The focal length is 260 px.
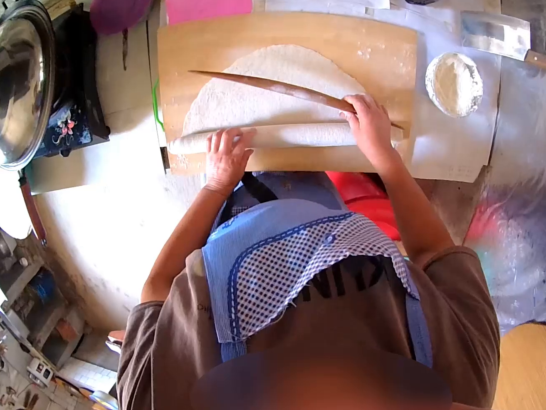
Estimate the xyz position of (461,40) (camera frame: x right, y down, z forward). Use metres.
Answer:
(0.451, -0.405, 0.396)

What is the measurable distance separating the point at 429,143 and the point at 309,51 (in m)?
0.376

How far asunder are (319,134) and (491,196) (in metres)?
0.542

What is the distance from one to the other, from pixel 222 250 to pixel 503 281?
0.711m

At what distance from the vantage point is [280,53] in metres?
0.457

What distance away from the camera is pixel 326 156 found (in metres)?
0.568

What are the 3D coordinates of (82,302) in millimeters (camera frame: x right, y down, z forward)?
(-2082, 1027, 2071)

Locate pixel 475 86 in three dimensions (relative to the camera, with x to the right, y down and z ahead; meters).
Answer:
(0.472, -0.285, 0.415)

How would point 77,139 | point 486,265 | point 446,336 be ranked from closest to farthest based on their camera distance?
1. point 446,336
2. point 77,139
3. point 486,265

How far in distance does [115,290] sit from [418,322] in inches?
97.30

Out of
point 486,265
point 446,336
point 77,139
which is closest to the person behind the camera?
point 446,336

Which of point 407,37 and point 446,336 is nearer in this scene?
point 446,336

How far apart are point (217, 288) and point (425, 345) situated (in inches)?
8.06

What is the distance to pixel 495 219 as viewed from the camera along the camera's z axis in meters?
0.522

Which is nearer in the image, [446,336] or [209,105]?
[446,336]

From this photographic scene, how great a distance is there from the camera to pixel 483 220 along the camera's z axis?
22.50 inches

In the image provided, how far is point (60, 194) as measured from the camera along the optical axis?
4.710ft

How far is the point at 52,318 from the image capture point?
177.9 centimetres

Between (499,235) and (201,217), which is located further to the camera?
(499,235)

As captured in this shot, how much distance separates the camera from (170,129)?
1.718 feet

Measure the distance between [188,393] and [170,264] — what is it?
0.796ft

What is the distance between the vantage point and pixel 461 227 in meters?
0.688

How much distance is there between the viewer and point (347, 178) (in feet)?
4.111
